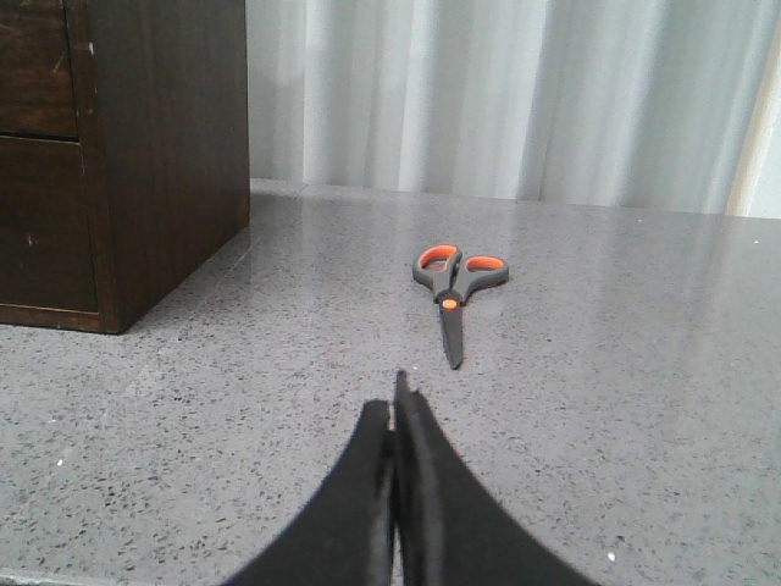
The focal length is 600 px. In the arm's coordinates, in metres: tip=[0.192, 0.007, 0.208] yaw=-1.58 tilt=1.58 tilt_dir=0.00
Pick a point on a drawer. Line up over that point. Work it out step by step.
Drawer: pixel (44, 228)
Going straight down, the gripper lands: below the image
Gap right in the image ≈ -0.196 m
Gap up in the image ≈ 0.225 m
Image right, in the arm's axes = (cos(yaw), sin(yaw)) = (cos(-1.58), sin(-1.58)) = (-0.009, -1.000)
Image up, in the arm's axes = (-sin(yaw), cos(yaw)) = (1.000, -0.009)
Move = gap right × image right + gap up × image up = -0.196 × (-0.009, -1.000) + 0.225 × (1.000, -0.009) = (0.227, 0.194) m
New position = tip + move = (0.192, 0.007) + (0.227, 0.194) = (0.419, 0.201) m
Distance to move = √(0.227² + 0.194²) = 0.299 m
Lined up before moving (within 0.02 m)? 0.299 ≥ 0.02, so no
